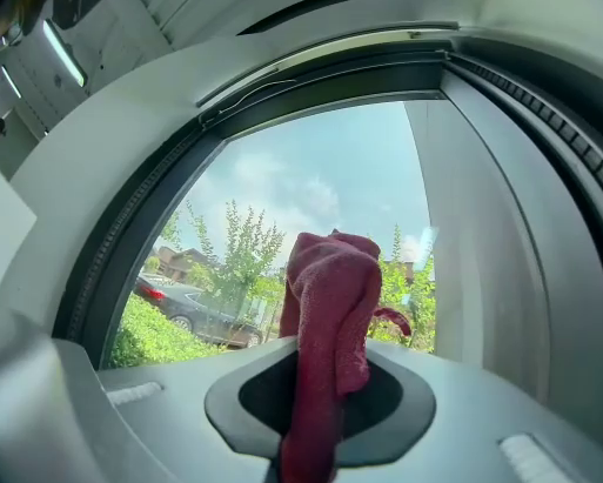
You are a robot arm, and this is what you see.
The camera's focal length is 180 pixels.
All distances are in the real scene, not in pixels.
Measure how far the spot at (196, 156) and the spot at (362, 336) are from each other.
Answer: The distance is about 0.624 m.
Camera distance of the spot at (335, 353)?
Answer: The camera is 0.074 m from the spot at (335, 353).
the depth at the spot at (317, 340)?
Answer: 0.077 m, roughly.
How far away from the viewer does the spot at (313, 343) sit?
Answer: The camera is 0.077 m from the spot at (313, 343).
Tell me how far into the scene the spot at (196, 156) sits, measured from the camera.
Answer: Close to 0.491 m.
